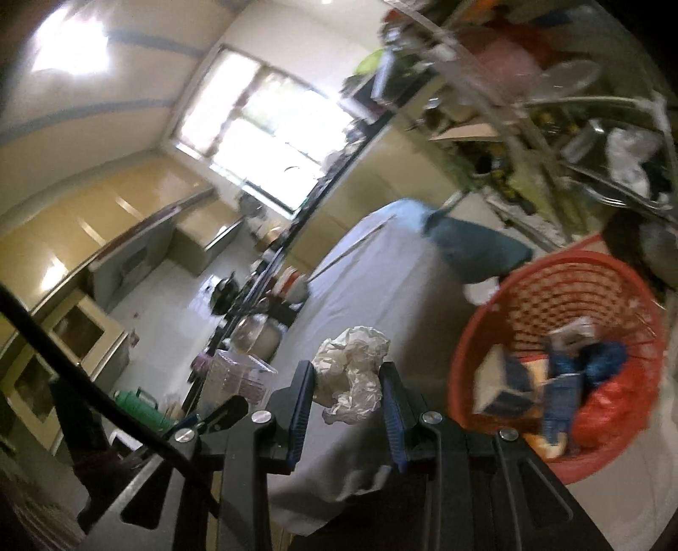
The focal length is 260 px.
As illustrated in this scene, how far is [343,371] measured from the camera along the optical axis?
0.115 meters

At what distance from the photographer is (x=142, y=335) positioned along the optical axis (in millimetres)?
1281

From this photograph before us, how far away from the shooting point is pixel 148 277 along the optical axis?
1.553 meters

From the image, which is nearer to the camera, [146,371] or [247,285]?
[146,371]

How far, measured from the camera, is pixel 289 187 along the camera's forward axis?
225.3cm

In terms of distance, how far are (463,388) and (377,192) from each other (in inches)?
63.10

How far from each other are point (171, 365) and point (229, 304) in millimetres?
559

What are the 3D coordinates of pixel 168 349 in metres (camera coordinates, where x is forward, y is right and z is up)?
(1.371, -1.110, -0.319)

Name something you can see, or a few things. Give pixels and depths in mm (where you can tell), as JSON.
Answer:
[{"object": "bag", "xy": [610, 407]}, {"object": "white-and-blue carton", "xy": [500, 382], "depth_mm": 225}, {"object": "crumpled white plastic wrapper", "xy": [354, 373], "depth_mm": 112}]

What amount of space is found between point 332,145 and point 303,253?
3.293 feet

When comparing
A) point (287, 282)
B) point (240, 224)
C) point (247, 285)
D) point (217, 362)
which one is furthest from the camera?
point (240, 224)

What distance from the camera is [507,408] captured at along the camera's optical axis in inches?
8.95

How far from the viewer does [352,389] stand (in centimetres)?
10.9

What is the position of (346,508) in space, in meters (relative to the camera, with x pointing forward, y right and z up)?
(0.294, 0.005, -0.310)

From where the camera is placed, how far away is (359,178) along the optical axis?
1.596m

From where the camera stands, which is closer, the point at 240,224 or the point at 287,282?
the point at 287,282

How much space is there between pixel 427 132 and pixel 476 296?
872mm

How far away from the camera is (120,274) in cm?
115.9
